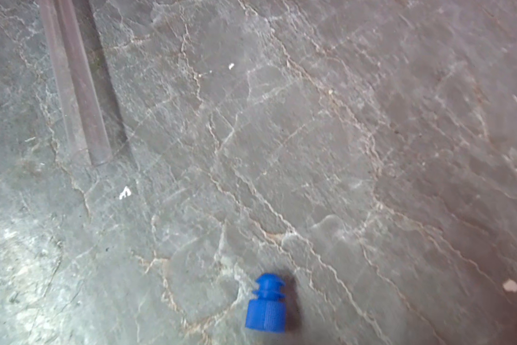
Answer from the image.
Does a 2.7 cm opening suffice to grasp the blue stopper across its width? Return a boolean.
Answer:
True
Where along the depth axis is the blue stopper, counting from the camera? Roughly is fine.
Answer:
The camera sees the blue stopper at a depth of 12 cm.
